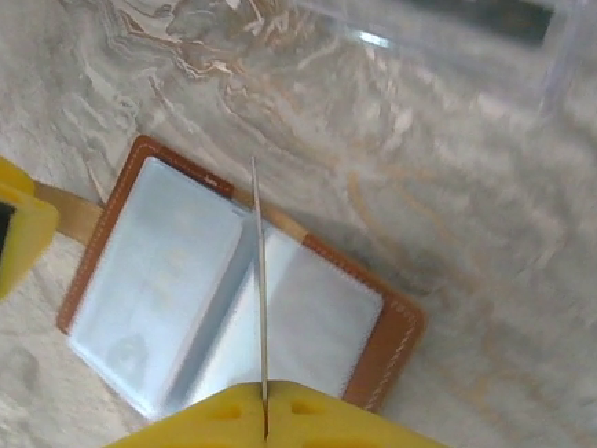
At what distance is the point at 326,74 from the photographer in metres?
0.213

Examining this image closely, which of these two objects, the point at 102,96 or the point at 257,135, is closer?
the point at 257,135

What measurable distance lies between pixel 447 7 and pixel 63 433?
0.254 m

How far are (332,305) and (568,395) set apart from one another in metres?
0.079

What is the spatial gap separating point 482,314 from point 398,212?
1.76 inches

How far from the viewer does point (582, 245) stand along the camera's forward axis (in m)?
0.175

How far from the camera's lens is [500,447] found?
181mm

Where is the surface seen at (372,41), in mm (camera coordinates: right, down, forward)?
(28, -70, 206)

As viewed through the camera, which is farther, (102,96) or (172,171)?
(102,96)

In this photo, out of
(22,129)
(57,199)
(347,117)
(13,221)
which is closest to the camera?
(13,221)

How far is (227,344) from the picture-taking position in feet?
0.685

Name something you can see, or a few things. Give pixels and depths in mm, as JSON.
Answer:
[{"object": "open holder", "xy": [176, 275], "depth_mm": 221}]

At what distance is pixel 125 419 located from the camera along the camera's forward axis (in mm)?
242

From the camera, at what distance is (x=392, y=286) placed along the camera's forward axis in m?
0.195

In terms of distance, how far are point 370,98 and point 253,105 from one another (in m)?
0.050

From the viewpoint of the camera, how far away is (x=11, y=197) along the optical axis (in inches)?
7.02

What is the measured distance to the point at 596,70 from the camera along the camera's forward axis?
0.176 meters

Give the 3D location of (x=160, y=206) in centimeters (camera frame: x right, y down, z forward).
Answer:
(-5.9, -0.7, 22.7)
